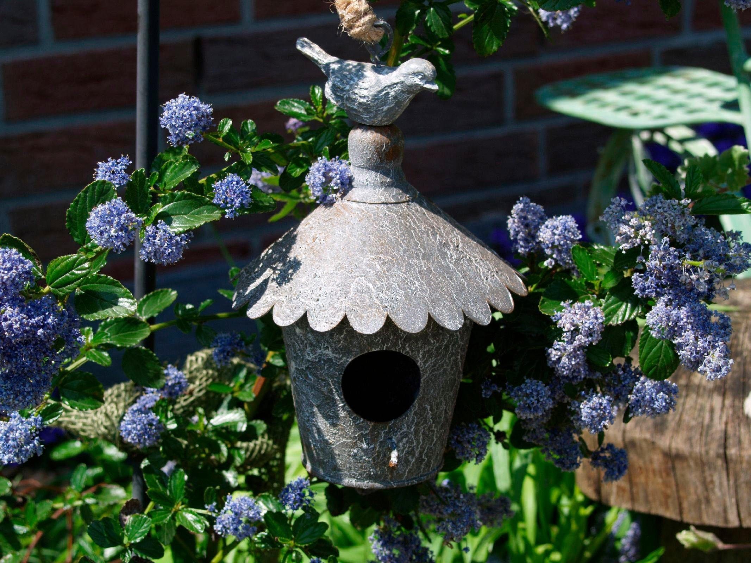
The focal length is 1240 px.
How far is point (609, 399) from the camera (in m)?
0.691
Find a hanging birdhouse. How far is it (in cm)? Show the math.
Location: (375, 298)
Opposite edges: (375, 67), (375, 487)
Size in pixels = 487 - 67 = 420 px
True size: about 23.3 cm
Distance from the camera = focal length * true size / size in pixels = 1240 * 23.3 / 420 = 68.8 cm
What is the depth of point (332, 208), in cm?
69.1
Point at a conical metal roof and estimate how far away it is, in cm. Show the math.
Location: (377, 256)
Opposite edges: (240, 274), (506, 263)
Size in pixels = sqrt((506 - 240)^2 + (274 - 263)^2) = 266 px
True size: about 14.5 cm
Distance from the camera = focal length * true size / size in pixels = 1240 * 14.5 / 266 = 67.6 cm
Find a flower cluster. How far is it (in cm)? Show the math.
Location: (462, 510)
Opposite edges: (420, 508), (512, 513)
Size in pixels = sqrt((512 - 420)^2 + (513 - 508)^2) = 92 px
True size: about 5.8 cm
Distance from the camera = focal length * true size / size in pixels = 1240 * 5.8 / 92 = 78.2 cm
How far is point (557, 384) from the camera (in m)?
0.714
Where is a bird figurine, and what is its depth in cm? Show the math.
Location: (371, 84)
Opposite edges: (297, 49), (437, 90)
Size in pixels = sqrt((437 - 297)^2 + (90 - 49)^2) = 146 px
True size: about 8.0 cm
Distance from the camera = focal length * true size / size in pixels = 1240 * 8.0 / 146 = 67.9 cm
